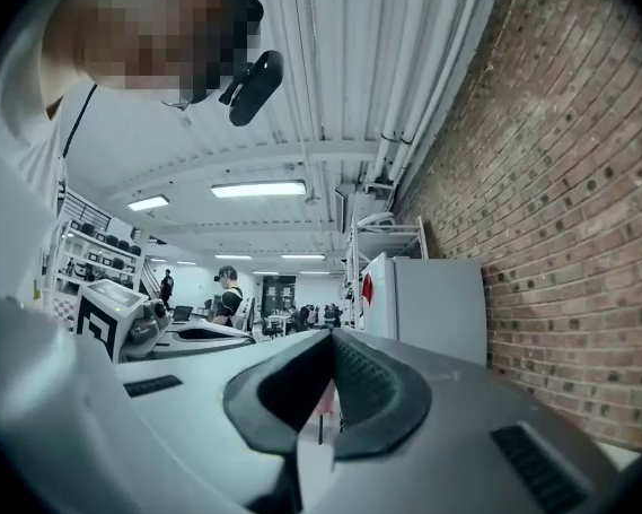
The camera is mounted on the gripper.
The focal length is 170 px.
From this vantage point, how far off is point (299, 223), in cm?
about 344.5 cm

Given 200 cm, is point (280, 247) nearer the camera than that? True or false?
false

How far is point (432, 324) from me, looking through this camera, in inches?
about 24.7 in

